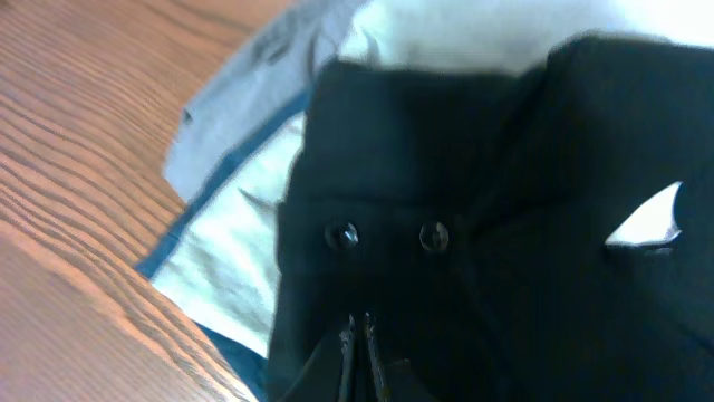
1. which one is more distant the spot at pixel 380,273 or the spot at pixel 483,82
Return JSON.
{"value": "spot at pixel 483,82"}
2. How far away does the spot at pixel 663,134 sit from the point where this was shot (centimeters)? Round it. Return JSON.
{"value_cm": 15}
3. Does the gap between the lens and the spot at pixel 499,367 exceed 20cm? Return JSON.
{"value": false}
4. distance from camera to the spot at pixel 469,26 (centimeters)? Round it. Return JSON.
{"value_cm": 19}
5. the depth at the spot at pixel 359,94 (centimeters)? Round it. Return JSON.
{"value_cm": 17}
